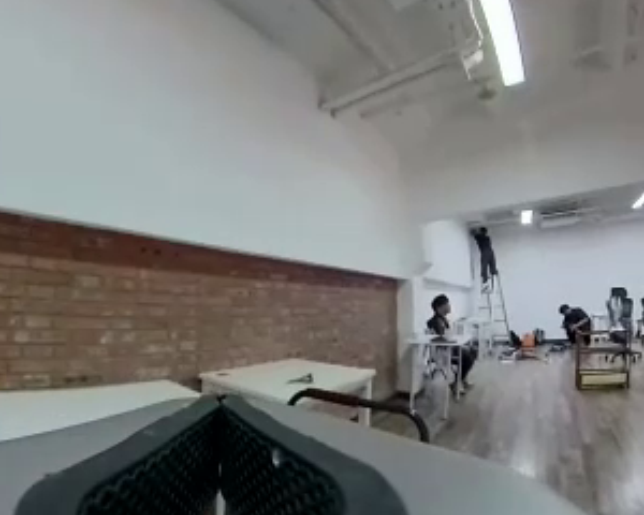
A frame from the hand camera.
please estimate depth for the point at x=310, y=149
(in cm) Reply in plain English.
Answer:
Seen from the camera, the point at x=310, y=149 lies at a depth of 239.2 cm.
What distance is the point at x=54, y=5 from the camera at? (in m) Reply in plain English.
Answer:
From the viewpoint of this photo, the point at x=54, y=5 is 0.842 m away.
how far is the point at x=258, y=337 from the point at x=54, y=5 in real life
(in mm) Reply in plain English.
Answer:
The 3D distance between the point at x=54, y=5 and the point at x=258, y=337 comes to 2068 mm.
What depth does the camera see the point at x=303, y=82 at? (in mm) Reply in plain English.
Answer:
The distance between the lens and the point at x=303, y=82 is 2461 mm.
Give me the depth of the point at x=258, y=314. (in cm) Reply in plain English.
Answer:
The camera sees the point at x=258, y=314 at a depth of 195.2 cm.
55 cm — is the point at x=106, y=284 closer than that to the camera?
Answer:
No.
